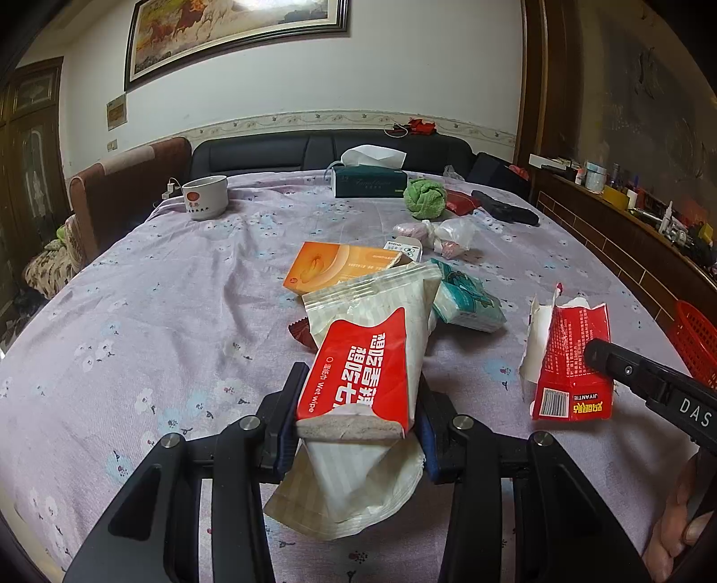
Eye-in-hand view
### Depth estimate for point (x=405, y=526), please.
0.099 metres

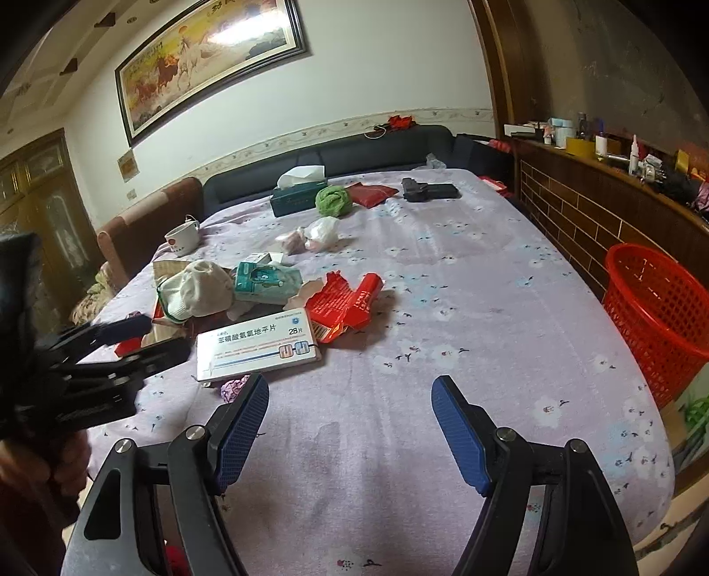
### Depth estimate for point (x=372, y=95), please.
1.392 metres

